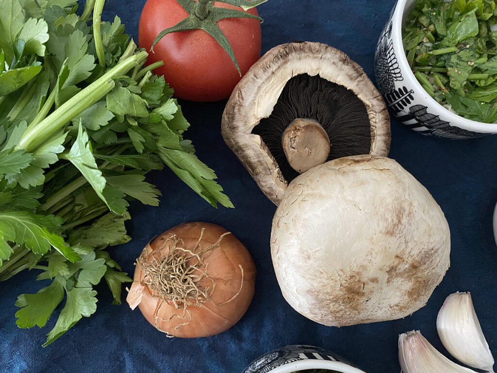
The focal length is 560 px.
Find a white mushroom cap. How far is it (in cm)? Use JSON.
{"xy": [358, 242], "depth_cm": 29.9}
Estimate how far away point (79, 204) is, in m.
0.350
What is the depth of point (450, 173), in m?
0.393
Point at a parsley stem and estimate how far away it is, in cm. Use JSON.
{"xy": [76, 104], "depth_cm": 28.4}
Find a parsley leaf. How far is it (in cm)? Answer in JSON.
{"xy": [74, 311], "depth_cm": 34.0}
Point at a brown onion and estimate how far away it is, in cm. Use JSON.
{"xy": [193, 281], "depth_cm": 34.0}
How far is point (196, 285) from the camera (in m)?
0.341
